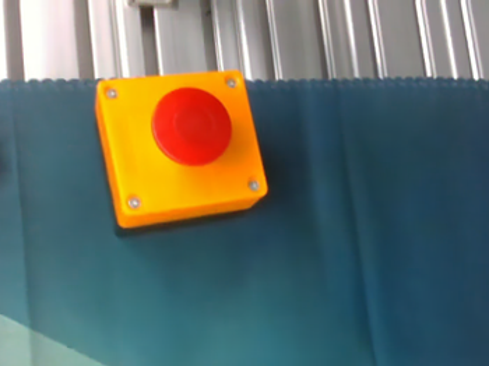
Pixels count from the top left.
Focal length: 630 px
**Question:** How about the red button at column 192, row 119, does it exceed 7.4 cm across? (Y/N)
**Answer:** N

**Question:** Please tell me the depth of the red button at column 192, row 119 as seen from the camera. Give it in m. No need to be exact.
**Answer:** 0.31 m

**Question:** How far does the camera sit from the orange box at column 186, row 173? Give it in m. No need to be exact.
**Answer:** 0.33 m

